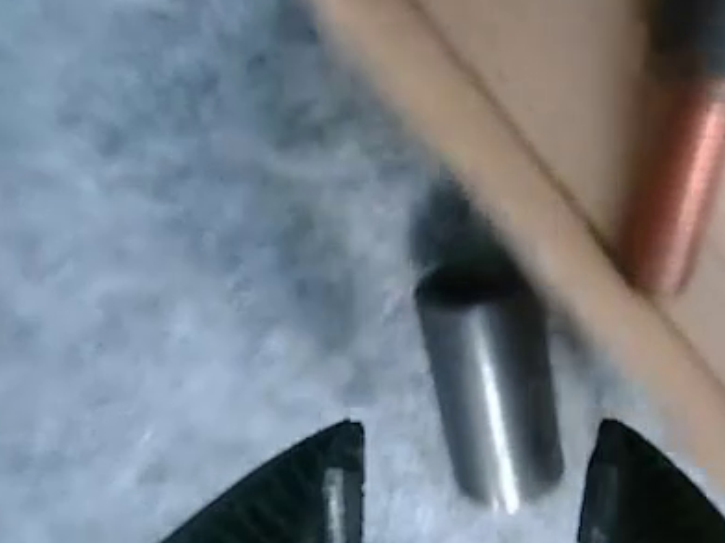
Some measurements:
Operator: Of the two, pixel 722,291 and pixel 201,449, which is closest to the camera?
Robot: pixel 722,291
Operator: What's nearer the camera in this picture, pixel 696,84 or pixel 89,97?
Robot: pixel 696,84
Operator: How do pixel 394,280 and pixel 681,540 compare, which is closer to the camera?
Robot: pixel 681,540
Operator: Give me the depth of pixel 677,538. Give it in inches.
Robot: ~3.8 inches
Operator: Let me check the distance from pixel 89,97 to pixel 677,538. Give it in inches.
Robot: ~3.8 inches
